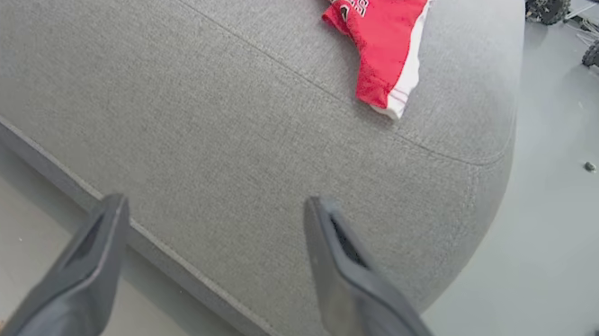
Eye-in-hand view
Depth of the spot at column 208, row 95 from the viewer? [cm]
33.8
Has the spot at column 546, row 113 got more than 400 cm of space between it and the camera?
nope
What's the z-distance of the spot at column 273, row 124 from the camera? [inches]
13.1
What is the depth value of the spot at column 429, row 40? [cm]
41.4
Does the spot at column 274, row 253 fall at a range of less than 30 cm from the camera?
nope
